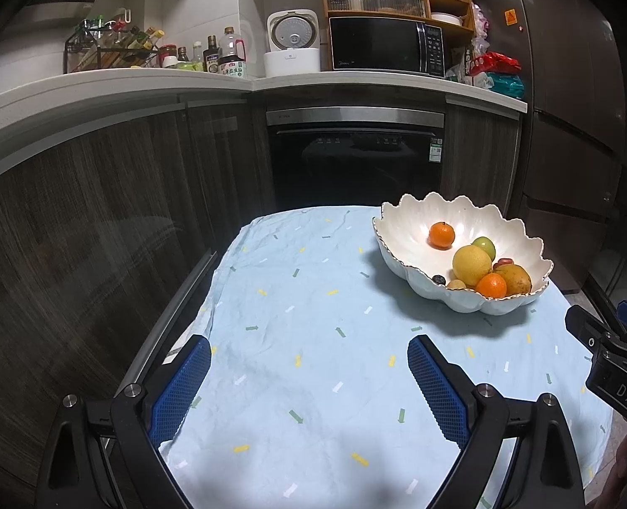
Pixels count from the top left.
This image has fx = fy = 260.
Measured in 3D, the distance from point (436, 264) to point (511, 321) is 14.8 cm.
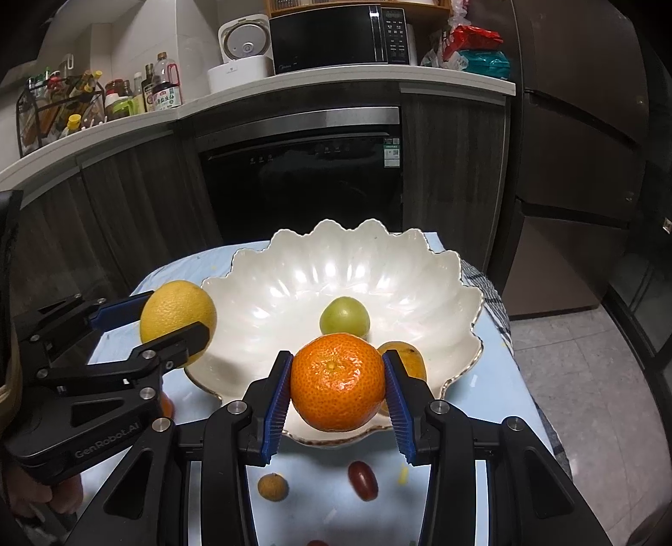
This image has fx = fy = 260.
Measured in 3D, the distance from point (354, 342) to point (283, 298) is 23.1 cm.
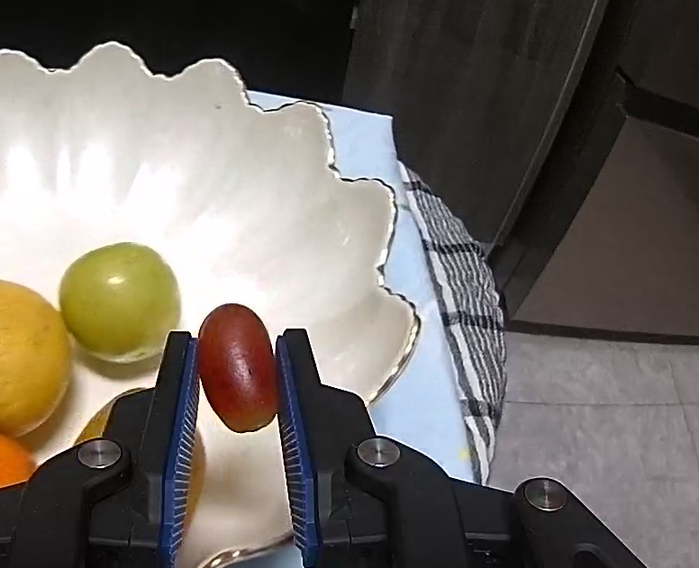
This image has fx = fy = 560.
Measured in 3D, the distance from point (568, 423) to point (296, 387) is 86.9 cm.
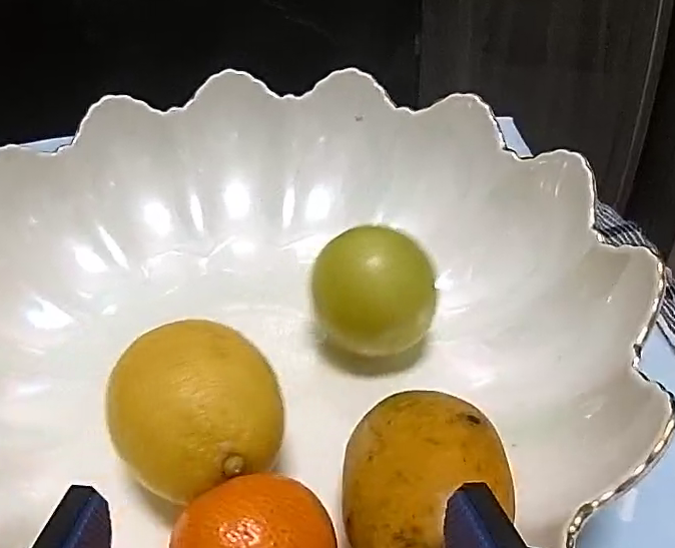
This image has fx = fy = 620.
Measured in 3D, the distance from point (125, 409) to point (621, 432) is 13.8 cm.
